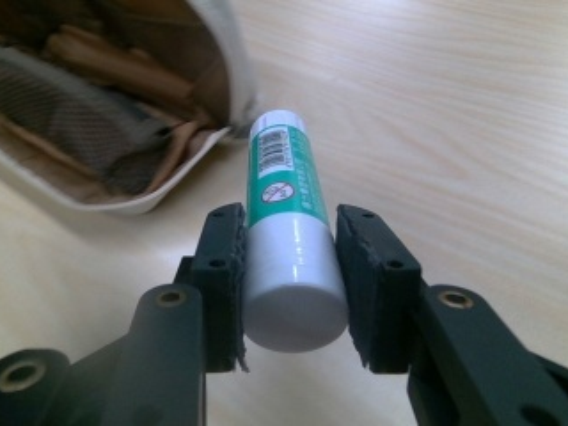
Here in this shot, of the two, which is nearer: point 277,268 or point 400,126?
point 277,268

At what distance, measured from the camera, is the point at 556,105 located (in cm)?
24.8

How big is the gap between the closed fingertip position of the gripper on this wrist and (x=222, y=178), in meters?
0.125

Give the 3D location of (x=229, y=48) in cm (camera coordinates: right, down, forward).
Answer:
(-2.6, -7.8, 18.1)

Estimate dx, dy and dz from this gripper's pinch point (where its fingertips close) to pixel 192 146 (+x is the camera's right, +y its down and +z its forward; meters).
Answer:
(-0.048, -0.041, 0.084)

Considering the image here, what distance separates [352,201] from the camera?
0.707 feet

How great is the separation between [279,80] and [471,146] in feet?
0.442

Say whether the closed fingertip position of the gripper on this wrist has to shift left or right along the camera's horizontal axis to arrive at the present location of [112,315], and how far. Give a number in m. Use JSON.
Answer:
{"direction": "left", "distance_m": 0.084}

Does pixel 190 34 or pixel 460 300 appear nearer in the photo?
pixel 460 300

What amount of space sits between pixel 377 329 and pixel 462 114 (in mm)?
213

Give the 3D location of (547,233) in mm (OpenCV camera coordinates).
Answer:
(129, 10, 198)

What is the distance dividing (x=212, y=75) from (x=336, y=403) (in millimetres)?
160

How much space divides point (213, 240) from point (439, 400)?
0.052 meters

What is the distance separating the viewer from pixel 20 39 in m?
0.284

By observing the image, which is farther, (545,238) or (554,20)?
(554,20)

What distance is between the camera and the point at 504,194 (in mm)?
212

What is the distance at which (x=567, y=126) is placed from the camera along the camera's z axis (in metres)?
0.237

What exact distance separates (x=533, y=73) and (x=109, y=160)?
0.900ft

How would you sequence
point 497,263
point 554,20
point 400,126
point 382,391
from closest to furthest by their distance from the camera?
point 382,391, point 497,263, point 400,126, point 554,20

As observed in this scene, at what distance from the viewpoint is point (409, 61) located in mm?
283

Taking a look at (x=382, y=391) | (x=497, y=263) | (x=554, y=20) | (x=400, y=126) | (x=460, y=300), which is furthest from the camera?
(x=554, y=20)

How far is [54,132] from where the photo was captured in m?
0.228

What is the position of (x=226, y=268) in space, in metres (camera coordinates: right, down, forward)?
(-0.011, 0.011, 0.073)

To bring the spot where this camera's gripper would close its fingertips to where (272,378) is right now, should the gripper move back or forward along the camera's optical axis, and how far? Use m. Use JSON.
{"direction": "forward", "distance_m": 0.051}

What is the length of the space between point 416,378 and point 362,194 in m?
0.150

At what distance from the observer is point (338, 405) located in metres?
0.158

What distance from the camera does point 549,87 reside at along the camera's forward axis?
0.847 ft
